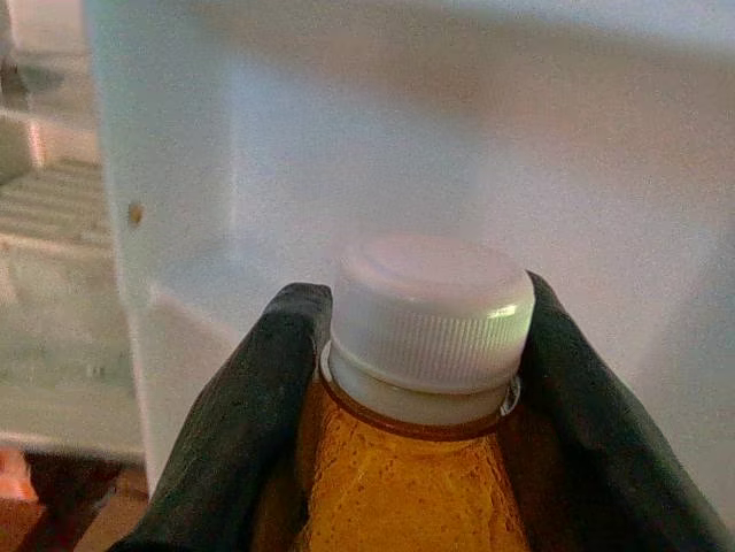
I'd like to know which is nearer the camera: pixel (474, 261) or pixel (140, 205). pixel (474, 261)
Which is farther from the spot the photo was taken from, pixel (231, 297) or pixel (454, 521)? pixel (231, 297)
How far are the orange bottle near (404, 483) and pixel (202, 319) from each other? 23.7 cm
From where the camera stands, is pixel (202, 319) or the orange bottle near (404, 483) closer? the orange bottle near (404, 483)
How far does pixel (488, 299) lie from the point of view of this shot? 6.1 cm
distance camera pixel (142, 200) 27.2 cm
